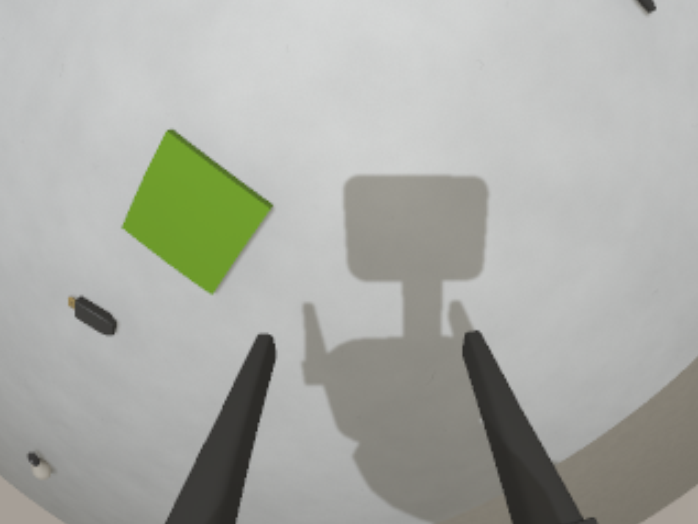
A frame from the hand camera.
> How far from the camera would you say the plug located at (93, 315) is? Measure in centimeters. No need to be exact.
19
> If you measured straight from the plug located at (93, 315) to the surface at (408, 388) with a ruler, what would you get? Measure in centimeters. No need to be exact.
19
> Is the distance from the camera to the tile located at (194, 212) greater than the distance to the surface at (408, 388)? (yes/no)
no
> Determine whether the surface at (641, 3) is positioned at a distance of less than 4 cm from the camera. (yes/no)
no
